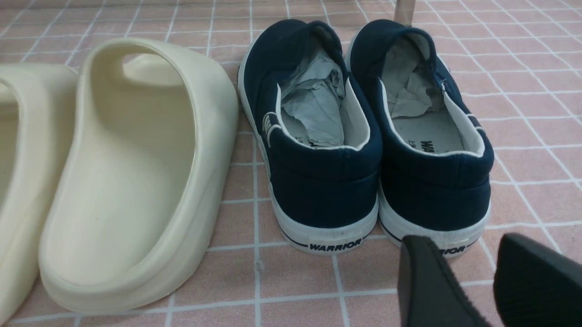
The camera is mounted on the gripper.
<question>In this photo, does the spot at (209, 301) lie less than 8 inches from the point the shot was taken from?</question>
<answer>No</answer>
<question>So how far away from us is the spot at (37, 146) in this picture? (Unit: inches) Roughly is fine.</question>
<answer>~11 inches</answer>
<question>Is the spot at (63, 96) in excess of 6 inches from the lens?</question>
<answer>Yes</answer>
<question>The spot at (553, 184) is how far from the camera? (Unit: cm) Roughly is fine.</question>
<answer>~33 centimeters</answer>
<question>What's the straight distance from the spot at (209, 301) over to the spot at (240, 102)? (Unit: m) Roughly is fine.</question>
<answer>~0.20 meters</answer>
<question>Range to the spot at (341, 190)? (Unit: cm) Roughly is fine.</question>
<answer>~24 centimeters</answer>
